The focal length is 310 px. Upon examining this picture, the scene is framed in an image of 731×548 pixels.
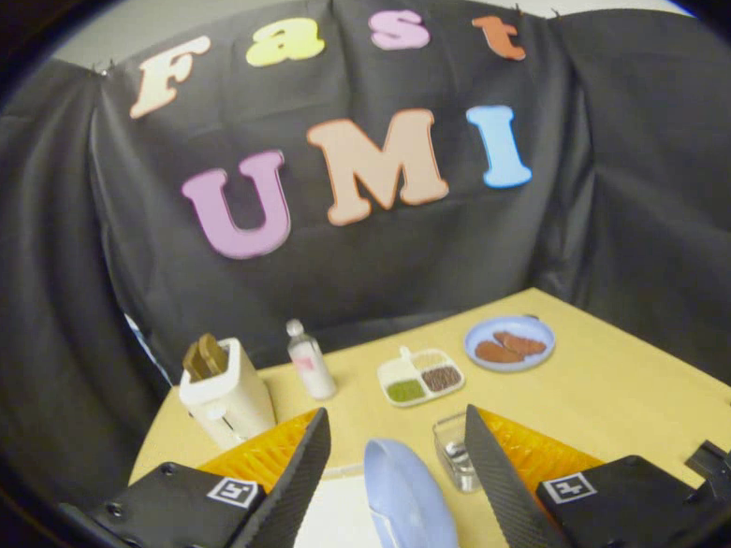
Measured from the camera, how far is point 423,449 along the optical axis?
0.411 m

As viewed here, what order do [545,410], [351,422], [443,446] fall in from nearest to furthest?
[443,446]
[545,410]
[351,422]

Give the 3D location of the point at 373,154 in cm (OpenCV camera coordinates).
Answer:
(1.4, -37.0, 77.2)

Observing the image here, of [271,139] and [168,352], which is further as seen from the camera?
[168,352]

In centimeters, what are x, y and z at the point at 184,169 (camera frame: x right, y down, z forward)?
(-49.5, -32.5, 67.6)

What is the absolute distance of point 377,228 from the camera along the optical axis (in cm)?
84.8

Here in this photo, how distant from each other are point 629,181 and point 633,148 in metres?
0.146

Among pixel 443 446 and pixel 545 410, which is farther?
pixel 545 410

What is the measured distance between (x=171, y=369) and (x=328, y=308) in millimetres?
607

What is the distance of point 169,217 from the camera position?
0.705m

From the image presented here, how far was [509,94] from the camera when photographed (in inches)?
29.70

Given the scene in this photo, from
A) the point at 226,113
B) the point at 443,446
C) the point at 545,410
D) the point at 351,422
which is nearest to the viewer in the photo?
the point at 443,446

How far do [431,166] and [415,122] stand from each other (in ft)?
0.528

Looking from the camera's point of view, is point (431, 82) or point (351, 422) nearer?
point (351, 422)

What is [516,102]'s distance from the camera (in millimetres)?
767

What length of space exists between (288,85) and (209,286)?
26.18 inches

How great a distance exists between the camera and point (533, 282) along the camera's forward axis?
984 mm

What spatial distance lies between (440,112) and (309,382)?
2.856ft

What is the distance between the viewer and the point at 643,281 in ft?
2.441

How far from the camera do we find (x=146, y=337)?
78.5 cm

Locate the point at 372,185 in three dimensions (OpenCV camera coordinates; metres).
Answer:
(0.015, -0.276, 0.803)

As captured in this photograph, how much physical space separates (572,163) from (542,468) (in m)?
1.174

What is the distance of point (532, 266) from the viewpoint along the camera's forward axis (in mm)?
962
